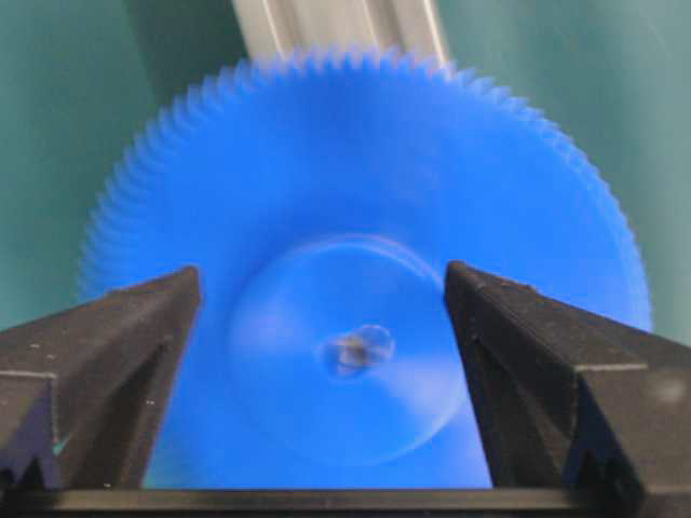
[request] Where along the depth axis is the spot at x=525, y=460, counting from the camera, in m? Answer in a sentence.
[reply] Along the camera's viewing axis, the spot at x=525, y=460 is 0.112 metres out.
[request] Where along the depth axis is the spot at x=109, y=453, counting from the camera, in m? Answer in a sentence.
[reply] Along the camera's viewing axis, the spot at x=109, y=453 is 0.116 metres out.
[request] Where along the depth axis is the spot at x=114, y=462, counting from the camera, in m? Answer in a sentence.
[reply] Along the camera's viewing axis, the spot at x=114, y=462 is 0.115 metres out.
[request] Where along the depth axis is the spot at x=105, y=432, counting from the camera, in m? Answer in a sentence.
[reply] Along the camera's viewing axis, the spot at x=105, y=432 is 0.119 metres out.
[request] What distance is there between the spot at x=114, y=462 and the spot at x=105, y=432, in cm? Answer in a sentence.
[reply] As the crow flies, the spot at x=114, y=462 to the spot at x=105, y=432 is 0.6 centimetres.
